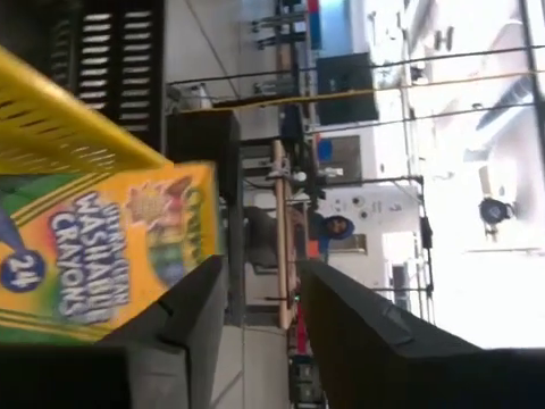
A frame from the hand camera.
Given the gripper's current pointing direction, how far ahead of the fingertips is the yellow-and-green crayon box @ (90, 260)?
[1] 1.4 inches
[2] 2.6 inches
1

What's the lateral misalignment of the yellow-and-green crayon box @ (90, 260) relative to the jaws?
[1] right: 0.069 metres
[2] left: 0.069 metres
2

